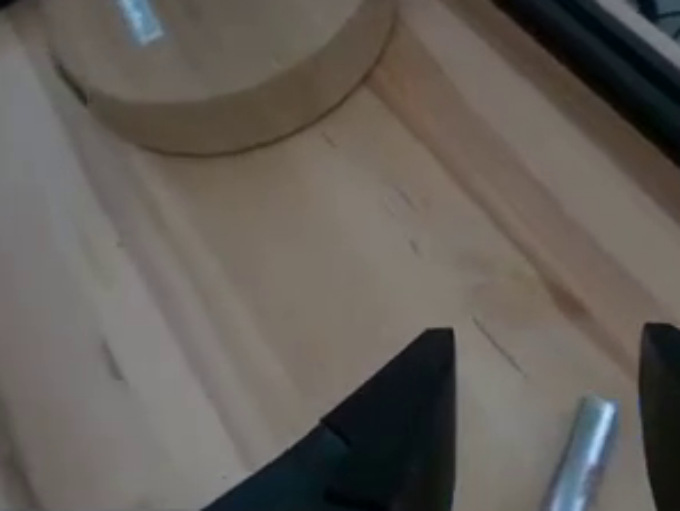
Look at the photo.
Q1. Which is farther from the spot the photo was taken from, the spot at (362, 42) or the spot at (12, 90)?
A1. The spot at (12, 90).

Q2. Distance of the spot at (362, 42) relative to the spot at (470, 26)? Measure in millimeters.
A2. 50 mm.

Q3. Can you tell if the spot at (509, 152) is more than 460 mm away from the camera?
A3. No.

